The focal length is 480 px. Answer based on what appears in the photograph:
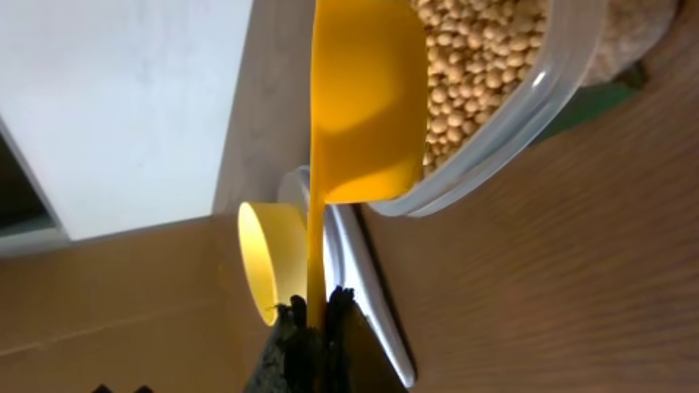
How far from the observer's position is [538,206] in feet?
0.798

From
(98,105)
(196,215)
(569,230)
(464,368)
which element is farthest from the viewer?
(196,215)

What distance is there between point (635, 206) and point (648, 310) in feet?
0.139

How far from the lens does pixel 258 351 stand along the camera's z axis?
96.8 cm

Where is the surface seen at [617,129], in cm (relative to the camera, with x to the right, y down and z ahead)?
(10.7, -2.7, 19.8)

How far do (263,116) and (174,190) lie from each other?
1.632 feet

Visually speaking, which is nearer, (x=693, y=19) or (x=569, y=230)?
(x=693, y=19)

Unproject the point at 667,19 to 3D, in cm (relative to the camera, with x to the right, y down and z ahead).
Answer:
(10.8, -6.0, 16.7)

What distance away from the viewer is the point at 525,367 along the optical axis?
0.274 m

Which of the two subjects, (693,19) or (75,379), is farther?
(75,379)

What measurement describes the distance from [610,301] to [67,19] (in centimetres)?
60.6

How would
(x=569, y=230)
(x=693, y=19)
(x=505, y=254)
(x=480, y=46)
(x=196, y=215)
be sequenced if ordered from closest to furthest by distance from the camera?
(x=693, y=19) → (x=480, y=46) → (x=569, y=230) → (x=505, y=254) → (x=196, y=215)

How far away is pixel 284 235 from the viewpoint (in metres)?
0.414

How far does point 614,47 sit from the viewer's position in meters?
0.157

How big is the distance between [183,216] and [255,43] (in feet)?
2.308

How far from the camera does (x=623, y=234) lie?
206 millimetres

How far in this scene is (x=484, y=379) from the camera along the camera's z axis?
0.309 m

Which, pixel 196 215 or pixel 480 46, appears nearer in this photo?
pixel 480 46

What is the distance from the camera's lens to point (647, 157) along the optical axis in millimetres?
191

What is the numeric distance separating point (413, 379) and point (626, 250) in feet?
0.736

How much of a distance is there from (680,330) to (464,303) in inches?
5.16

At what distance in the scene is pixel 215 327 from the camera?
3.773 feet

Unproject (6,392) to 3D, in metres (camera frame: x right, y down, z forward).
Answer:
(-0.730, 0.418, 0.964)
